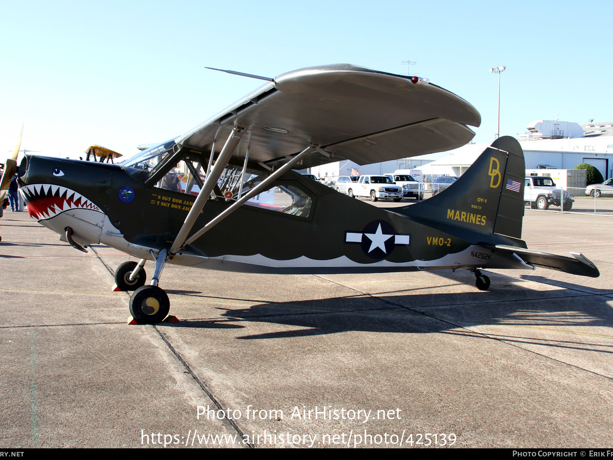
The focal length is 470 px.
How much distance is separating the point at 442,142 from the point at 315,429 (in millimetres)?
3635

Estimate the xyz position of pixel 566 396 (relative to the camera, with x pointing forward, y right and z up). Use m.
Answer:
(3.97, 2.19, -1.40)

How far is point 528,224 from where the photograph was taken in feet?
66.9

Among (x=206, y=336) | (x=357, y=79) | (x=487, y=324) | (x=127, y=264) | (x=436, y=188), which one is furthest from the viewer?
(x=436, y=188)

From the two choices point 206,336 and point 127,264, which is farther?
point 127,264

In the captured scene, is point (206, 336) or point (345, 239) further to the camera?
point (345, 239)

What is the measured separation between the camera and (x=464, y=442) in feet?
10.3

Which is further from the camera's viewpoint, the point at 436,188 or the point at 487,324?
the point at 436,188

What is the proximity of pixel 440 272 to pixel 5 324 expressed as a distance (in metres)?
7.89

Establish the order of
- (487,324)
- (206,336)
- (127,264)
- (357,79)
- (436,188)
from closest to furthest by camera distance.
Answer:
(357,79) → (206,336) → (487,324) → (127,264) → (436,188)

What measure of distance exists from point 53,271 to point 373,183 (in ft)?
102

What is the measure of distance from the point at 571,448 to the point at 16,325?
5422 millimetres

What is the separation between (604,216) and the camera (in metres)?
25.4

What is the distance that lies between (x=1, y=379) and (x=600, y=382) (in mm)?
5200

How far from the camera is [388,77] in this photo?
3674 millimetres

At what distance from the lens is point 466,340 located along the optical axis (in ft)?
17.8

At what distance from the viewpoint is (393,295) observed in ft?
25.3

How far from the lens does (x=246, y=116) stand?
198 inches

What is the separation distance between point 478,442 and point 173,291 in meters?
5.29

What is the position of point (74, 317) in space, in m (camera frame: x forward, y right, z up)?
(5.61, -2.82, -1.06)

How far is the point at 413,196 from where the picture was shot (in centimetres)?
3935

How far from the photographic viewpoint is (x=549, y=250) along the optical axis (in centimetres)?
1279

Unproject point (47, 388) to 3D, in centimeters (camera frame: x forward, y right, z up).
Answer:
(365, -204, -125)
